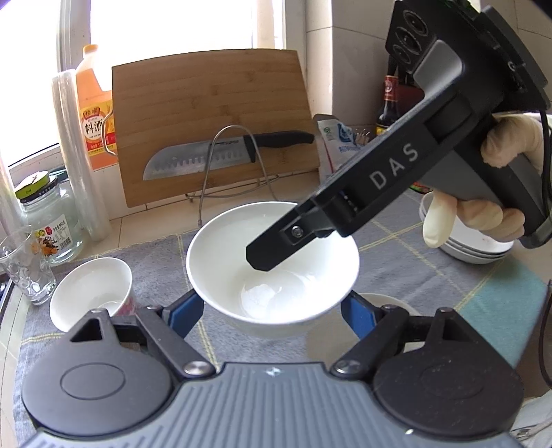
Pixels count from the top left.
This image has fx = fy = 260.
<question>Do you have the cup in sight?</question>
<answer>Yes.</answer>
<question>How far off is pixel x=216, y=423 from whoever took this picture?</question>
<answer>3.9cm.</answer>
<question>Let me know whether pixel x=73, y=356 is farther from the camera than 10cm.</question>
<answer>No.</answer>
